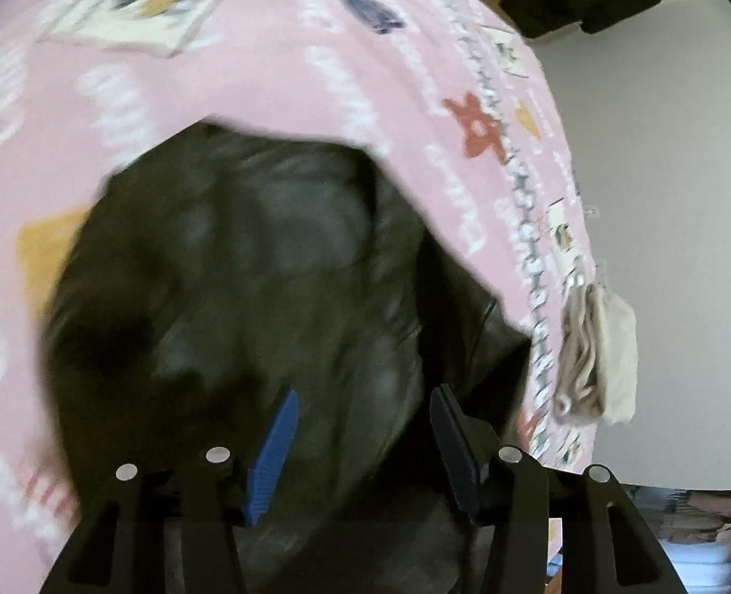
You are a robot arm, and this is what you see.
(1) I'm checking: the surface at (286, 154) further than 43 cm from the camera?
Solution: No
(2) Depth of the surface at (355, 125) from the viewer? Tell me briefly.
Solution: Looking through the camera, the surface at (355, 125) is about 32.1 cm away.
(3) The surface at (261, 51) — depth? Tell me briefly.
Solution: The camera is separated from the surface at (261, 51) by 25.4 cm.
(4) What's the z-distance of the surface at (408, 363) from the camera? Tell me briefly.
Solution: The surface at (408, 363) is at a depth of 31.3 cm.
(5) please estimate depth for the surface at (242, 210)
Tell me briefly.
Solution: The camera sees the surface at (242, 210) at a depth of 22.4 cm.
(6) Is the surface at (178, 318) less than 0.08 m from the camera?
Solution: No
